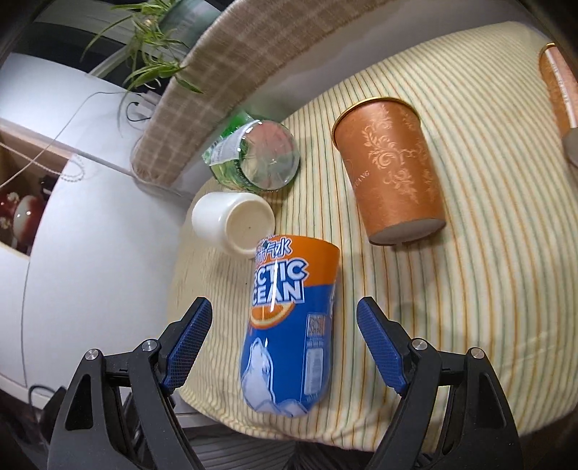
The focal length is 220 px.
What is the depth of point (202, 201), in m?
0.261
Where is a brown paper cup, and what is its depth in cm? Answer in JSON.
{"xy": [378, 137], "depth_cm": 11.3}
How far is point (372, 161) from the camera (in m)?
0.115
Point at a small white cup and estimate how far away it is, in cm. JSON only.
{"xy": [231, 222], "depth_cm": 21.0}
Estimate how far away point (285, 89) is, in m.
0.311
